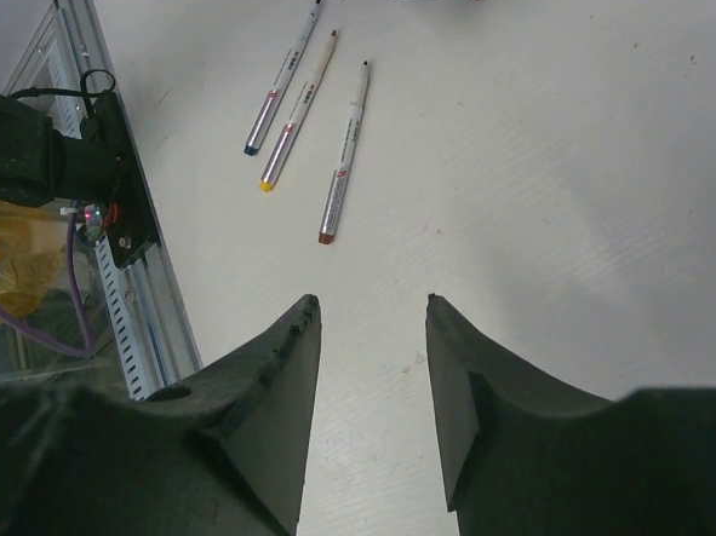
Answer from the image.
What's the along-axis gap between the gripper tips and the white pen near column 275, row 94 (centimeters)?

25.0

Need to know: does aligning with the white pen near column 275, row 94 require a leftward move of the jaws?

Yes.

